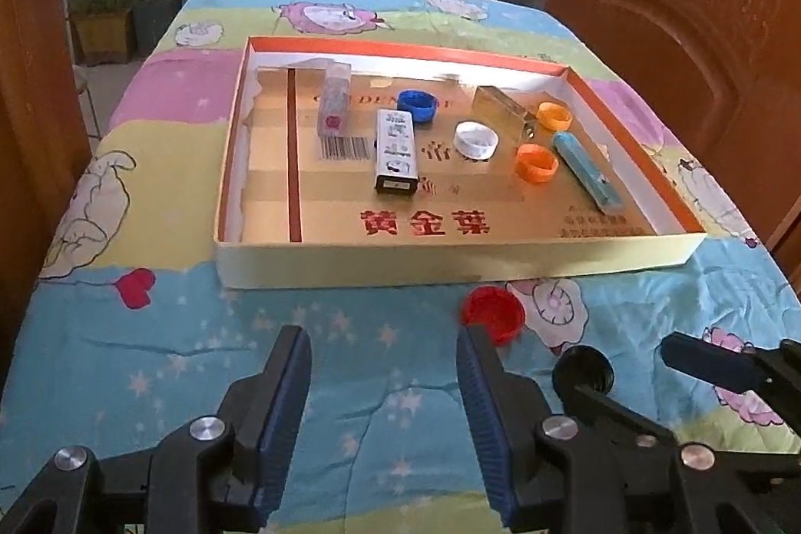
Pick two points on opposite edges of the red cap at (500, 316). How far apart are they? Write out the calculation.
Actual size: about 3.2 cm
Edge pixels: (467, 295), (522, 330)
Size in the image = sqrt((522 - 467)^2 + (330 - 295)^2) = 65 px
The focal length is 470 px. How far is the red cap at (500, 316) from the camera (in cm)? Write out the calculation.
Distance from the camera = focal length * actual size / size in the image = 470 * 3.2 / 65 = 23.1 cm
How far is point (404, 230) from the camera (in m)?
0.266
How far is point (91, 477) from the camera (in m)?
0.060
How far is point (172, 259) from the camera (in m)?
0.222
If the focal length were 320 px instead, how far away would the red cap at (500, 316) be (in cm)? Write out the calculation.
Distance from the camera = focal length * actual size / size in the image = 320 * 3.2 / 65 = 15.8 cm
